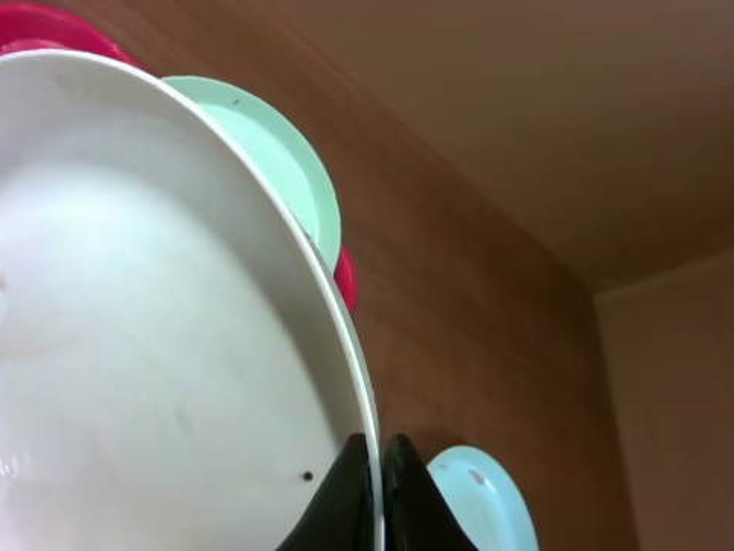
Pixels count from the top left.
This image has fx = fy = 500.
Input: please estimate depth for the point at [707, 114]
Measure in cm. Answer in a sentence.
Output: Relative to the camera, the point at [707, 114] sits at a depth of 56.3 centimeters.
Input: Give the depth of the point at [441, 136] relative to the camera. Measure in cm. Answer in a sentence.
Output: The point at [441, 136] is at a depth of 63.6 centimeters.
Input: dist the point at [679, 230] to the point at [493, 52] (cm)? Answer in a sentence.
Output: The real-world distance between the point at [679, 230] and the point at [493, 52] is approximately 41.2 centimeters.
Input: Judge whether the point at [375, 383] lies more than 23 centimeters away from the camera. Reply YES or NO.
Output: YES
